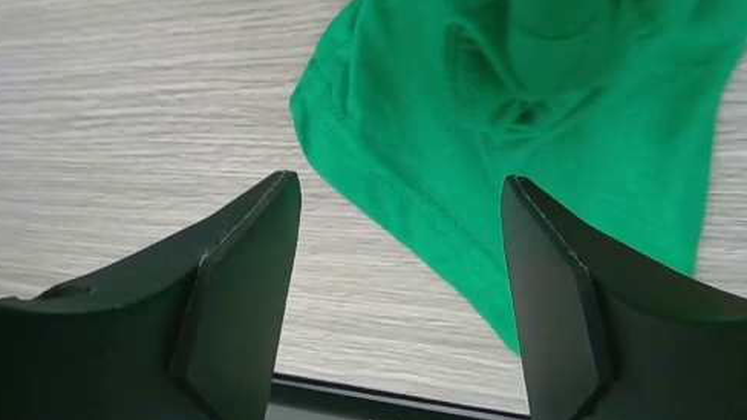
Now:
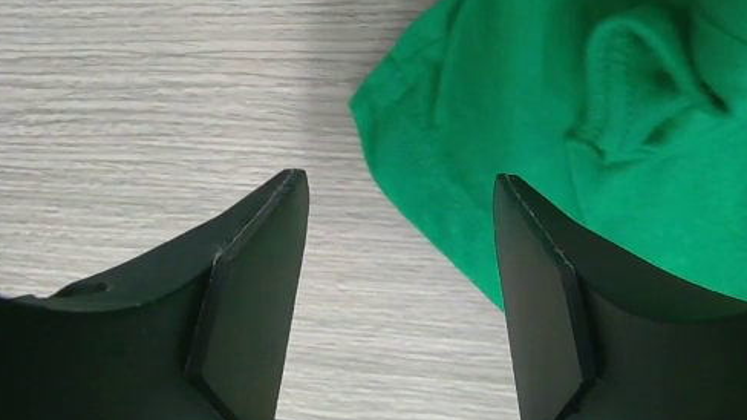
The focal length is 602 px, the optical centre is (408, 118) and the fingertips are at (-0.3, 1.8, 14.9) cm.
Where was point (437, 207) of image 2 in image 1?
[368, 187]
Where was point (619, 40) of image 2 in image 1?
[458, 34]
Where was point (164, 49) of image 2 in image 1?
[158, 64]
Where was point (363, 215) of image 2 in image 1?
[322, 195]
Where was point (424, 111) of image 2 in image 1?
[339, 103]
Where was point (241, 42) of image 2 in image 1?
[209, 54]
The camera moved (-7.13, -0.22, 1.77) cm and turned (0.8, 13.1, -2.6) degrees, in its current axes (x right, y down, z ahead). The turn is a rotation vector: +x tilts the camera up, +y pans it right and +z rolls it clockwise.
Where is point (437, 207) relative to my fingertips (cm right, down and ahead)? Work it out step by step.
Same point in image 1: (368, 187)
Lens distortion: small
With the camera's turn undone = (368, 187) rotated by (-0.8, -13.1, 2.6) degrees = (221, 194)
Parallax in x = 221 - 437 = -216 px
Pixels from centre = 221 - 408 = -187 px
Depth = (focal length * move right - pixels from centre * move ahead) / parallax = (602 * (-7.13) - (-187) * 1.77) / (-216) = (-4292.26 - (-330.99)) / (-216) = -3961.27 / (-216) = 18.3 cm
Right of the camera = (x - centre x) * depth / focal length = (437 - 408) * 18.3 / 602 = 0.9 cm
Down from the camera = (y - centre y) * depth / focal length = (207 - 118) * 18.3 / 602 = 2.7 cm
Offset = (right, down, depth) - fingertips = (0.9, 2.7, 18.3) - (-0.3, 1.8, 14.9) = (1.2, 0.9, 3.4) cm
Between the fingers? no
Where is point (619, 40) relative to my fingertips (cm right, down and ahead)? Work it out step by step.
Same point in image 1: (458, 34)
Lens distortion: small
With the camera's turn undone = (458, 34) rotated by (-0.8, -13.1, 2.6) degrees = (323, 41)
Parallax in x = 323 - 619 = -296 px
Pixels from centre = 323 - 408 = -85 px
Depth = (focal length * move right - pixels from centre * move ahead) / parallax = (602 * (-7.13) - (-85) * 1.77) / (-296) = (-4292.26 - (-150.45)) / (-296) = -4141.81 / (-296) = 14.0 cm
Right of the camera = (x - centre x) * depth / focal length = (619 - 408) * 14.0 / 602 = 4.9 cm
Down from the camera = (y - centre y) * depth / focal length = (40 - 118) * 14.0 / 602 = -1.8 cm
Offset = (right, down, depth) - fingertips = (4.9, -1.8, 14.0) - (-0.3, 1.8, 14.9) = (5.2, -3.6, -0.9) cm
Between the fingers? no
